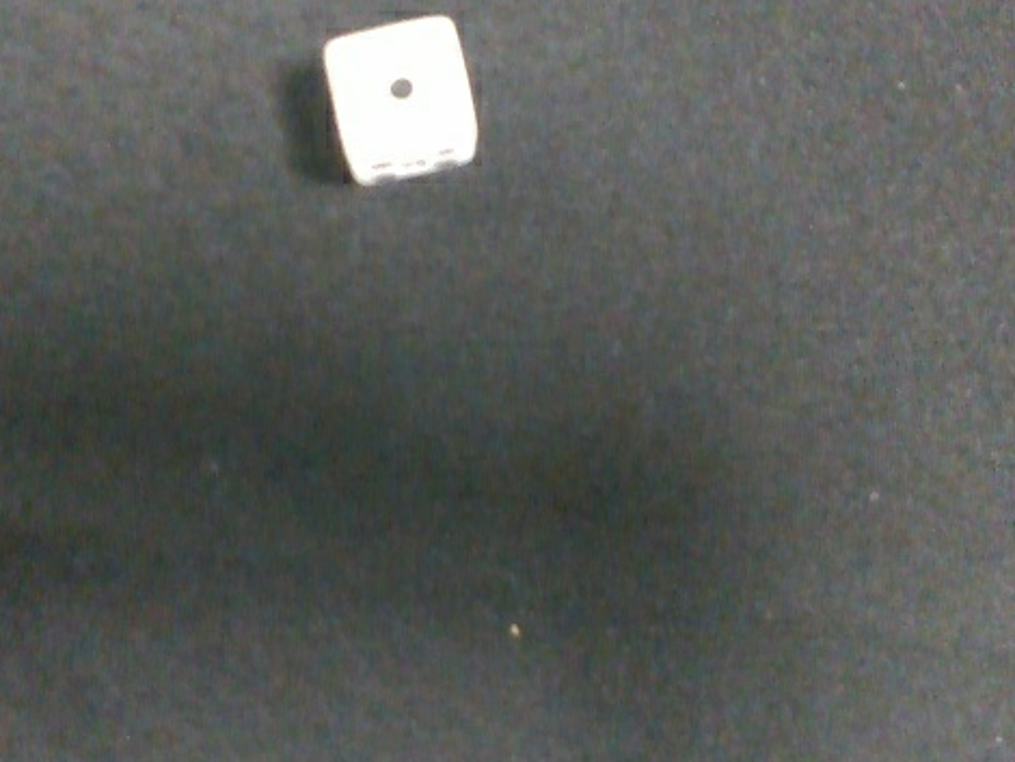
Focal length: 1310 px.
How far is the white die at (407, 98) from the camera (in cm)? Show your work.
Real span ≈ 1.7 cm
Edge pixels: (334, 115), (469, 84)
Span in the image = √((469 - 334)² + (115 - 84)²) = 139 px
Depth = focal length · real span / span in the image = 1310 · 1.7 / 139 = 16.0 cm
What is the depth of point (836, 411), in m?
0.18
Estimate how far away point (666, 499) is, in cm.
17.6
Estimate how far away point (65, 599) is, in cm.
17.8
